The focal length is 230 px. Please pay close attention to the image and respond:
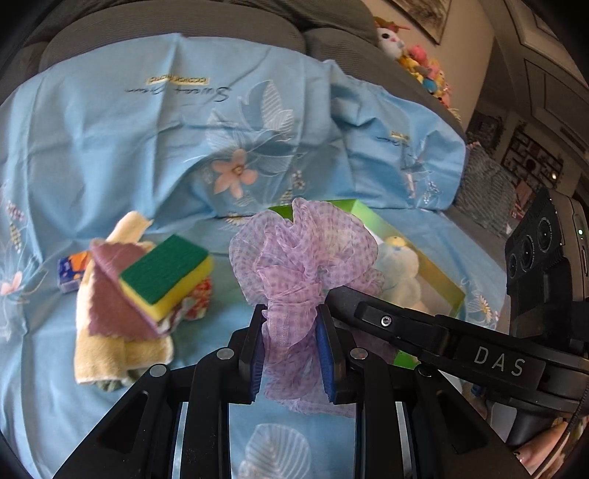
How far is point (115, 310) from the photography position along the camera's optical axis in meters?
0.175

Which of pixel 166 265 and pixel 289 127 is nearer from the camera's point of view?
pixel 166 265

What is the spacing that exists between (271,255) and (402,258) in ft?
0.722

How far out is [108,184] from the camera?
0.251 m

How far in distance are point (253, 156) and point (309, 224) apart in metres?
0.274

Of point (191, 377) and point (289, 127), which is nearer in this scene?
point (191, 377)

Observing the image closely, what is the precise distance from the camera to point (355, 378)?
2.70 inches

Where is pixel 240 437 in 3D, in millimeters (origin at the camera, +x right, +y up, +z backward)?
(-47, -169, -152)

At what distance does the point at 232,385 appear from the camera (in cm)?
6.7

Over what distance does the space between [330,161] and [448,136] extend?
438 mm

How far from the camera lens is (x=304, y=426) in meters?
0.172

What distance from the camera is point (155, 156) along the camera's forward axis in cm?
26.7

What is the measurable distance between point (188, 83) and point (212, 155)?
0.449 feet

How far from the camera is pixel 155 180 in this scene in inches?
11.23

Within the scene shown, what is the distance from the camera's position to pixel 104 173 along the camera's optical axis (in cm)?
24.0

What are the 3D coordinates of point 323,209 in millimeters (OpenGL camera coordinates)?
(18, 25, -129)

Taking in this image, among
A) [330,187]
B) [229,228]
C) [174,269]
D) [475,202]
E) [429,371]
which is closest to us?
[429,371]
